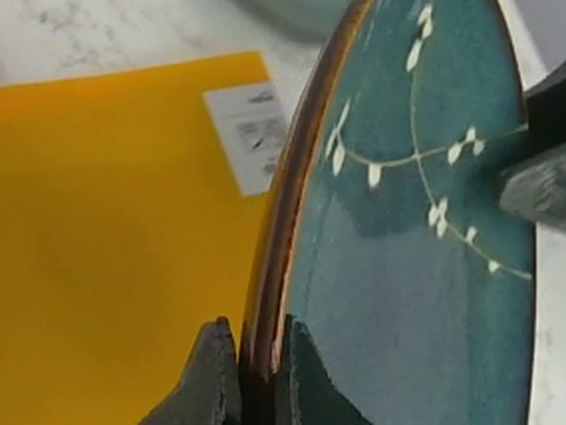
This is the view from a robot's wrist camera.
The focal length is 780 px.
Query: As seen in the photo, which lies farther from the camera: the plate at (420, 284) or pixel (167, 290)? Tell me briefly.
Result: pixel (167, 290)
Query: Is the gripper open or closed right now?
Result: Closed on the dish's rim
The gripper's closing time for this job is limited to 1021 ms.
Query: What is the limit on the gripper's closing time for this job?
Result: 1021 ms
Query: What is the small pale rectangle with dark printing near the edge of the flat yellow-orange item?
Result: It looks like a printed label or sticker.
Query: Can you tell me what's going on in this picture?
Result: A teal dish with a brown rim and a pale vine pattern is held up on edge by dark gripper fingers, with a flat yellow-orange item on a light surface behind it.
